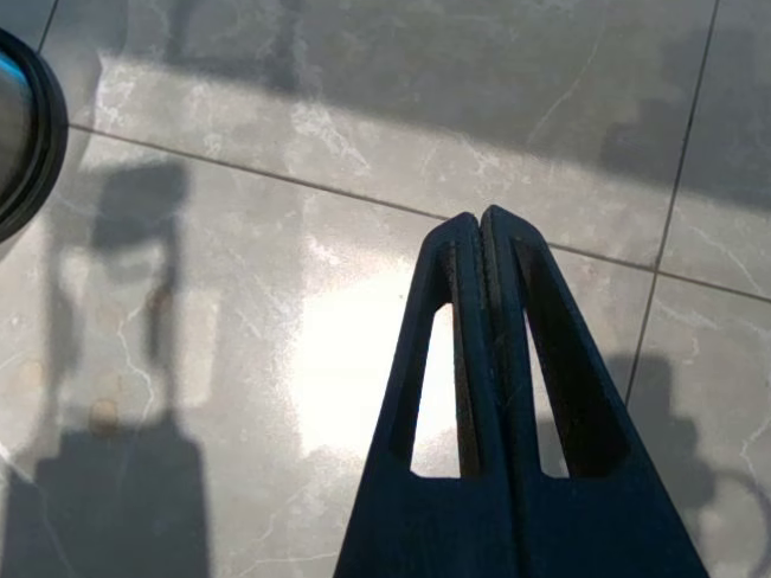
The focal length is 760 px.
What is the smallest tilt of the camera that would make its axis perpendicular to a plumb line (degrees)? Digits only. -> 81
